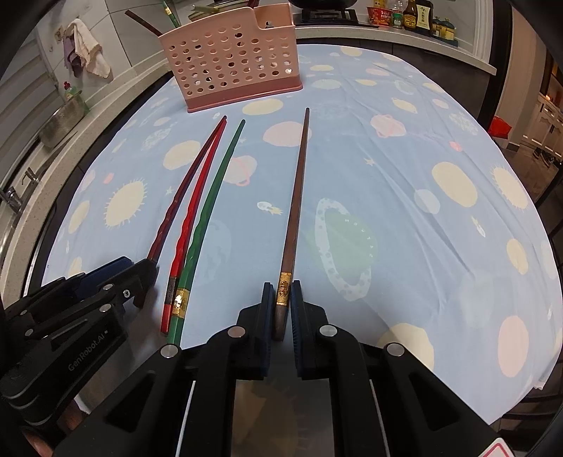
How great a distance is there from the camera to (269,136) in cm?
20.8

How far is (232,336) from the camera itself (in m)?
0.070

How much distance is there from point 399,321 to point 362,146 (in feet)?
0.504

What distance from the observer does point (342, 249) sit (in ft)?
0.444

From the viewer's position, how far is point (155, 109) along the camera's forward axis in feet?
1.084

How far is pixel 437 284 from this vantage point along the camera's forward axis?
0.112 metres

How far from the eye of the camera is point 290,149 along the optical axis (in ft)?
0.630

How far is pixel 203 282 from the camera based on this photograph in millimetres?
136

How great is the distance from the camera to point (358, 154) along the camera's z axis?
177mm

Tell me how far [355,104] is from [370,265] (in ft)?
0.690

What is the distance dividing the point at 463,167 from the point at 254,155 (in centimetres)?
21.6

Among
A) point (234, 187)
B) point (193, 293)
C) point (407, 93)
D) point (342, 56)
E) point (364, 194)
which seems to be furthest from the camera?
point (342, 56)

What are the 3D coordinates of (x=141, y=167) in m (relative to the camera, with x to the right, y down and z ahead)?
(-0.179, -0.088, 0.224)

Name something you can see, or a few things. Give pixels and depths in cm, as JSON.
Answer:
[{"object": "pink perforated basket", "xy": [229, 70], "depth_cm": 23.2}, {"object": "brown chopstick", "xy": [297, 190], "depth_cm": 16.4}]

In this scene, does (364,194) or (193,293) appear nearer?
(193,293)

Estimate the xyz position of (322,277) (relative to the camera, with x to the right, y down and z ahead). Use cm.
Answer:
(2.4, 2.5, 12.8)

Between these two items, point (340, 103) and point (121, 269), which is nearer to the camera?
point (121, 269)

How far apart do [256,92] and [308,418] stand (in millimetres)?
362
